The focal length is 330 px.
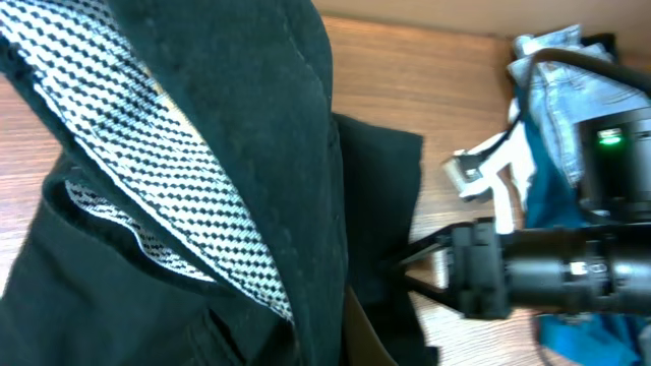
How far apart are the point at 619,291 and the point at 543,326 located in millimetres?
175

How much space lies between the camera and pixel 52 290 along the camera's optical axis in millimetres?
219

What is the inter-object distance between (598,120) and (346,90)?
215mm

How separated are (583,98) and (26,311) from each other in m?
0.609

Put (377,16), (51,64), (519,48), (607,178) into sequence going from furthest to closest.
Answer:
1. (519,48)
2. (377,16)
3. (607,178)
4. (51,64)

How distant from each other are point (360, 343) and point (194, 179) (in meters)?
0.068

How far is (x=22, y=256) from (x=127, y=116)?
20.2cm

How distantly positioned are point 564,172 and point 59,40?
45.8cm

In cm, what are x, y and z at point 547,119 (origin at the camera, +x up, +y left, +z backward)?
(7.9, -27.2, -40.2)

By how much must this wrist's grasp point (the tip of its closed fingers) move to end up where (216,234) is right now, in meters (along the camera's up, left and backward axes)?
(0.018, 0.033, -0.006)

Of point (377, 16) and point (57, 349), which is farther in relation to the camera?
point (377, 16)

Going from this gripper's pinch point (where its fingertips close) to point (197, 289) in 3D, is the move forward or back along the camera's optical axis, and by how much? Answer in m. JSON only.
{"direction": "forward", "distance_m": 0.132}

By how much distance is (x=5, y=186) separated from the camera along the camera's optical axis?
0.738ft

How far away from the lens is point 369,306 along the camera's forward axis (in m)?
0.284

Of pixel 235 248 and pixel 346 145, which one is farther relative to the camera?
pixel 346 145

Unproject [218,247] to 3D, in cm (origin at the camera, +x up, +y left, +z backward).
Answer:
(-2.0, 3.3, -10.1)

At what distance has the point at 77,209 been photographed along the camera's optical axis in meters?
0.221

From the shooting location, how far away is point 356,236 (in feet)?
0.955

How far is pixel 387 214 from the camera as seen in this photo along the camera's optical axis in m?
0.310

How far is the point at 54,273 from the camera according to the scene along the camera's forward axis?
0.726 ft

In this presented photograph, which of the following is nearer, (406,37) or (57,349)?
(57,349)

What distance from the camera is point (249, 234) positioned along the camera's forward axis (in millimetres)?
102

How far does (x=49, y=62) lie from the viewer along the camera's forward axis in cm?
8.1

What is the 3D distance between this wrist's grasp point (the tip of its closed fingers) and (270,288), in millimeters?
19

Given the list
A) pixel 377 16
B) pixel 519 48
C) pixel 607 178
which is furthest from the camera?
pixel 519 48

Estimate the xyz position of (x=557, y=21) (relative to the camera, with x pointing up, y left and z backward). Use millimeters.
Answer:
(225, -321, -454)

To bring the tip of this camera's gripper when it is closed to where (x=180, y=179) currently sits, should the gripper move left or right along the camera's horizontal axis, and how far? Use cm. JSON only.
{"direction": "left", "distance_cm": 4.3}
